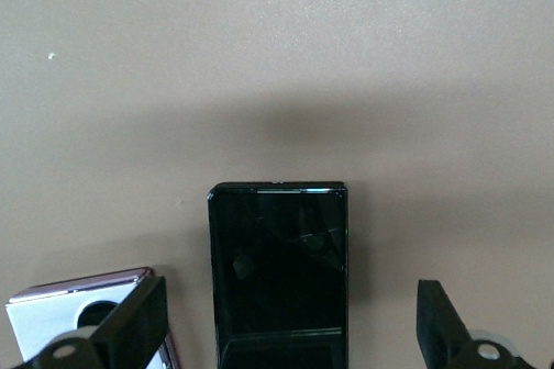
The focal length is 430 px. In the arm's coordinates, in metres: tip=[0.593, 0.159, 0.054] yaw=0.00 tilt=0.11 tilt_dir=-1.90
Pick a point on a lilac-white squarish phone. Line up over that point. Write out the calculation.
Lilac-white squarish phone: pixel (80, 314)
Spot straight below the gripper: (303, 232)
Offset right in the picture ≈ -0.116 m
Offset up in the picture ≈ -0.042 m
Picture right, in the arm's axes = (cos(yaw), sin(yaw)) = (cos(0.00), sin(0.00)) = (1.000, 0.000)
Picture up, in the arm's axes = (-sin(yaw), cos(yaw)) = (0.000, 1.000)
Move = offset right × picture right + offset up × picture up = -0.116 × (1.000, 0.000) + (-0.042) × (0.000, 1.000) = (-0.116, -0.042) m
Target = tip + move = (0.593, 0.159) + (-0.116, -0.042) = (0.477, 0.117) m
Distance to move = √((-0.116)² + (-0.042)²) = 0.123 m
Lined up to begin with (within 0.02 m)? 0.123 ≥ 0.02, so no
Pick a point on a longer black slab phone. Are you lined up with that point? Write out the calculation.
Longer black slab phone: pixel (280, 281)
Spot straight below the gripper: (303, 232)
Offset right in the picture ≈ -0.012 m
Offset up in the picture ≈ -0.026 m
Picture right, in the arm's axes = (cos(yaw), sin(yaw)) = (cos(0.00), sin(0.00)) = (1.000, 0.000)
Picture up, in the arm's axes = (-sin(yaw), cos(yaw)) = (0.000, 1.000)
Move = offset right × picture right + offset up × picture up = -0.012 × (1.000, 0.000) + (-0.026) × (0.000, 1.000) = (-0.012, -0.026) m
Target = tip + move = (0.593, 0.159) + (-0.012, -0.026) = (0.581, 0.133) m
Distance to move = √((-0.012)² + (-0.026)²) = 0.029 m
Lined up (within 0.02 m)? 0.029 ≥ 0.02, so no
